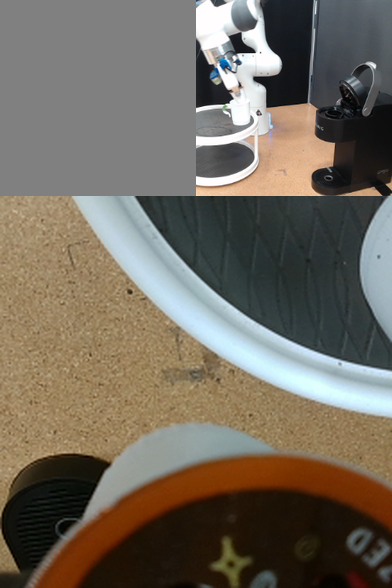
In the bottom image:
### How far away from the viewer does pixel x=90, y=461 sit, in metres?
Approximately 0.454m.

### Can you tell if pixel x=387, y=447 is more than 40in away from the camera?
No.

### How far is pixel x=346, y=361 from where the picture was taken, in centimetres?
Approximately 20.9cm.

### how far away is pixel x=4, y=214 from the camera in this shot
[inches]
Approximately 13.8in.

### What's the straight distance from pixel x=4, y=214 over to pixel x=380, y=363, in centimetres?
Approximately 26.0cm.

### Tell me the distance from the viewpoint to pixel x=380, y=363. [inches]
Approximately 8.2in.

